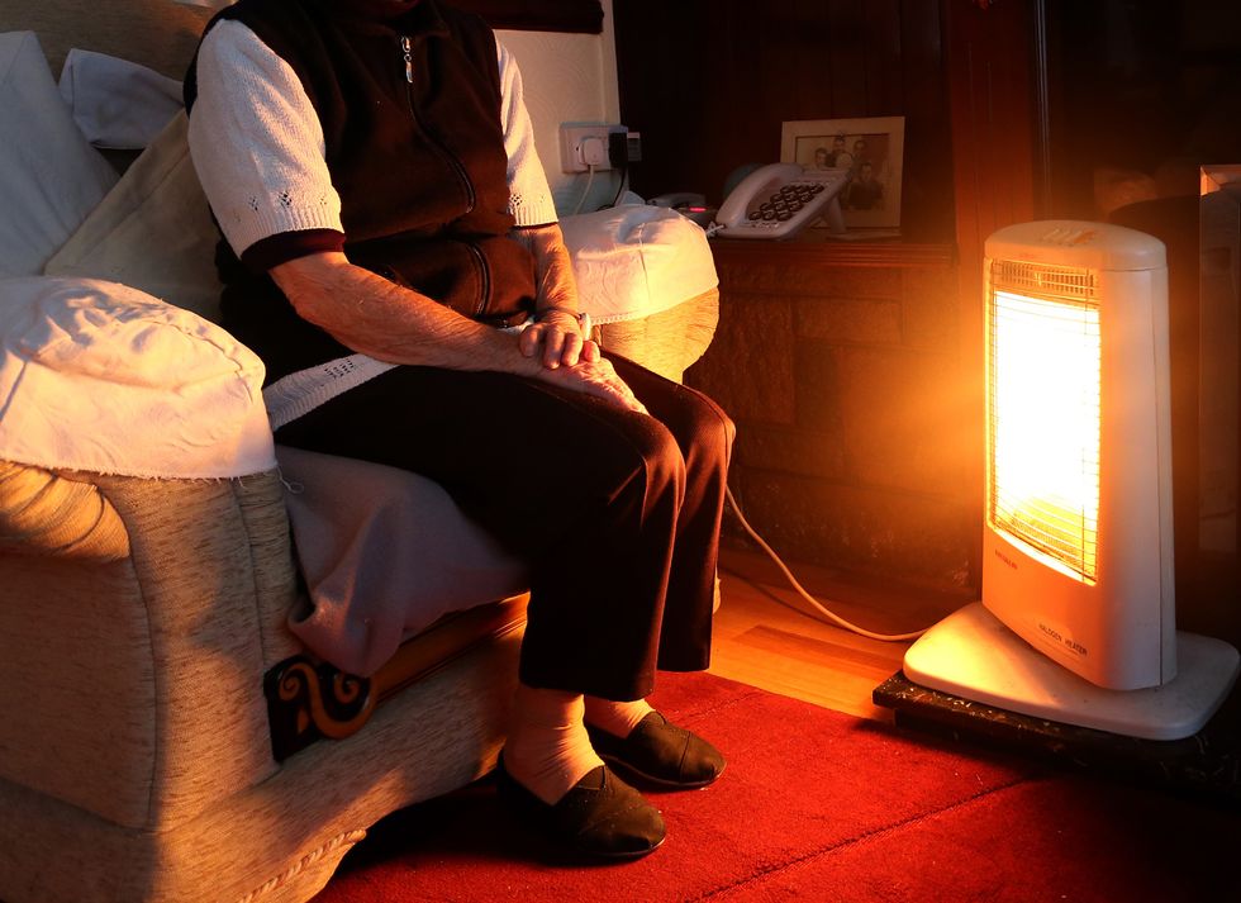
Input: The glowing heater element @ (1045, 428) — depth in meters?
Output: approximately 2.45 metres
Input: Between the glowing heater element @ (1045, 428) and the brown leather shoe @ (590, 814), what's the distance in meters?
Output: approximately 0.73 metres
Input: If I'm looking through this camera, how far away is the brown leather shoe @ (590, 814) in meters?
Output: approximately 2.28 metres
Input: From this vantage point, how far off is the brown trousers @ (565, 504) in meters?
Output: approximately 2.16 metres
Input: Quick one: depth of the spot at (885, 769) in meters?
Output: approximately 2.44 metres
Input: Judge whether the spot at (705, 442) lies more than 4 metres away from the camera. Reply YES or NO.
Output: NO
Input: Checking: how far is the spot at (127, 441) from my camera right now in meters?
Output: approximately 1.94 metres
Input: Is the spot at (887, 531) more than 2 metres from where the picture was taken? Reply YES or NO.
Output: YES
